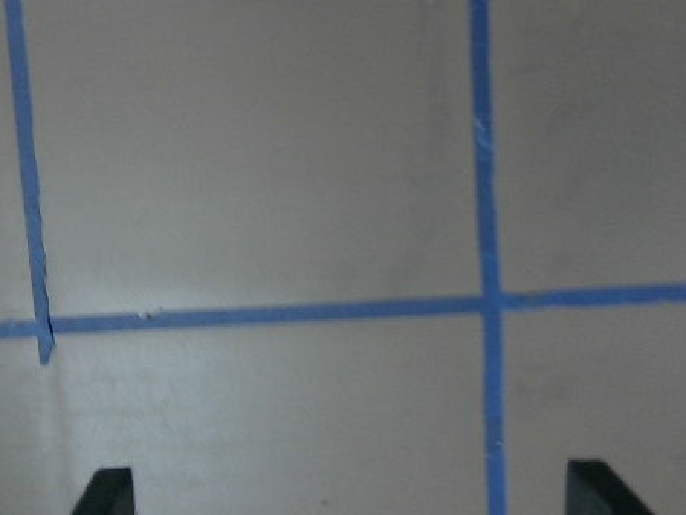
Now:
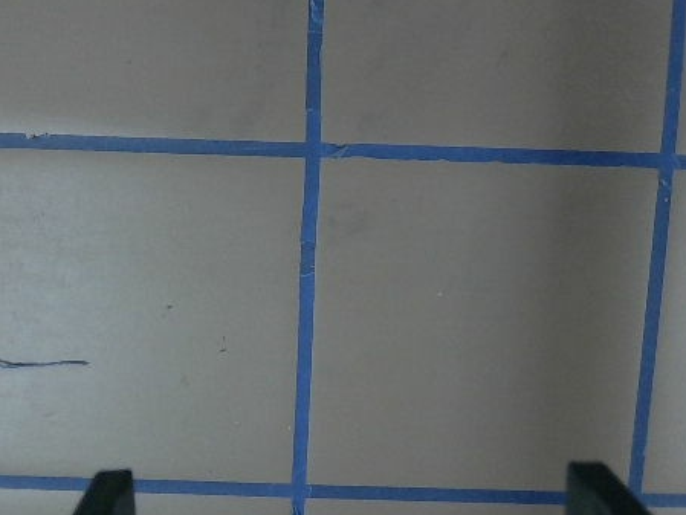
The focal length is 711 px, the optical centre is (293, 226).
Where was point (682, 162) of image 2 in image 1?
out of view
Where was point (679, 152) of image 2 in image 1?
out of view
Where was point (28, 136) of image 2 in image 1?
[141, 315]
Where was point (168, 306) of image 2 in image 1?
[325, 502]
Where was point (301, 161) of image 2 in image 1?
[477, 317]
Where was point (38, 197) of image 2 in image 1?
[160, 385]
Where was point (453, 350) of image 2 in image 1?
out of view
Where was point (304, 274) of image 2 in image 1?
[492, 455]
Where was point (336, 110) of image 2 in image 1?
[518, 252]
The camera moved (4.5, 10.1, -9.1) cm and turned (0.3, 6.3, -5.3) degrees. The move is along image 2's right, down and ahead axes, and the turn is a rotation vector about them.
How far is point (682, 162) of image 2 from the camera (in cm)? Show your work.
Match in image 1: out of view, so can't triangulate
Depth ≈ 47.7 cm
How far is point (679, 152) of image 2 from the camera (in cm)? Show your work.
Match in image 1: out of view, so can't triangulate
Depth ≈ 47.6 cm
